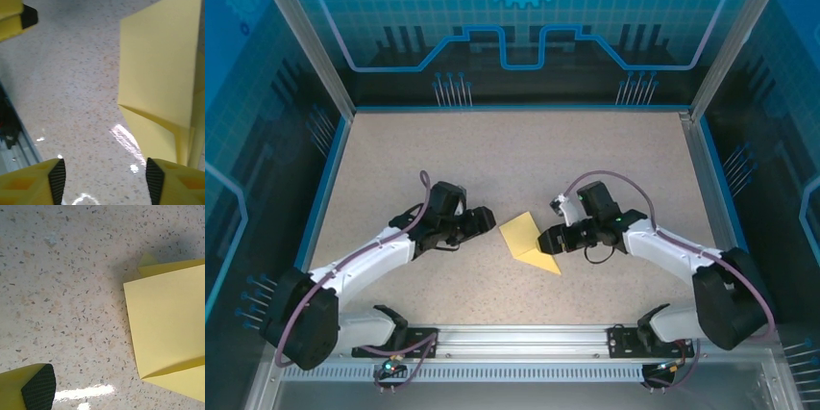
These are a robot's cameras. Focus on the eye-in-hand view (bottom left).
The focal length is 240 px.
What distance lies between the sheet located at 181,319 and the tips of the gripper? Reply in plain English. From the end effector fingertips to the sheet located at 181,319 it is 11.6 centimetres.
